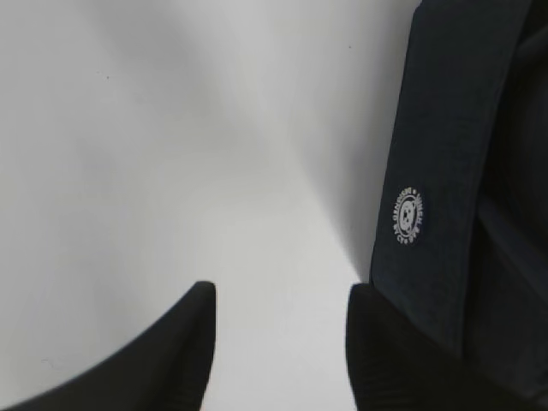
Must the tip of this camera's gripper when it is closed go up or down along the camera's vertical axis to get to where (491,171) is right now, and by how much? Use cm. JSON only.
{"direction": "up", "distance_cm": 4.4}

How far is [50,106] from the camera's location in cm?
34.5

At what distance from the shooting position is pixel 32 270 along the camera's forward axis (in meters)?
0.344

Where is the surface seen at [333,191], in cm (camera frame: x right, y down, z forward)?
(4.7, 0.0, 33.2)

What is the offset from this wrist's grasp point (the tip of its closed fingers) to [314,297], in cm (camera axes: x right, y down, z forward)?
(3.0, 5.0, 21.9)

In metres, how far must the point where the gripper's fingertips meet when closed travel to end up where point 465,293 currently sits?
0.111

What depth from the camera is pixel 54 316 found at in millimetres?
344

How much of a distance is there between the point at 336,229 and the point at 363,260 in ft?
0.106

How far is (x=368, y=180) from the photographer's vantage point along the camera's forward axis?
324mm

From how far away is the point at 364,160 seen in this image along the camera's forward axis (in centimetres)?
32.5

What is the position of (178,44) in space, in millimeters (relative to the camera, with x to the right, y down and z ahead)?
(-75, -115, 334)

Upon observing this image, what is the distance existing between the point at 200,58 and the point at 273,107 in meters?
0.070

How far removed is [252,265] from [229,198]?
2.27 inches

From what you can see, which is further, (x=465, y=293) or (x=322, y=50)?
(x=322, y=50)

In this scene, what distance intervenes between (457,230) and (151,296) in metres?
0.244

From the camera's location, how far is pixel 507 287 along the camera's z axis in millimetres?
169

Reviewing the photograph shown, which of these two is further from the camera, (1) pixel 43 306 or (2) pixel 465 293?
(1) pixel 43 306

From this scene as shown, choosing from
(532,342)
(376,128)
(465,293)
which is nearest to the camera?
(532,342)

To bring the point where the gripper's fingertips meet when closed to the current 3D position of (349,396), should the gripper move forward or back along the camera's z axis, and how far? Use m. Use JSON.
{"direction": "back", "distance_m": 0.023}

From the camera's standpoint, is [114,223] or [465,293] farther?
[114,223]

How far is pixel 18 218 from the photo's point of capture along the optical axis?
0.345m

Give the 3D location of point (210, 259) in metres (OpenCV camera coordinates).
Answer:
(-0.052, 0.055, 0.341)

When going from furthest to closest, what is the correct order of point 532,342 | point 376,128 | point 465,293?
point 376,128 > point 465,293 > point 532,342

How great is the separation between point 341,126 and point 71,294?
10.03 inches

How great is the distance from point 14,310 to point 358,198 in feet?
0.952

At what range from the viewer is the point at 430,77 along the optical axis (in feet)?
0.838

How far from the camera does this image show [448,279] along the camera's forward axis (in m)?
0.204
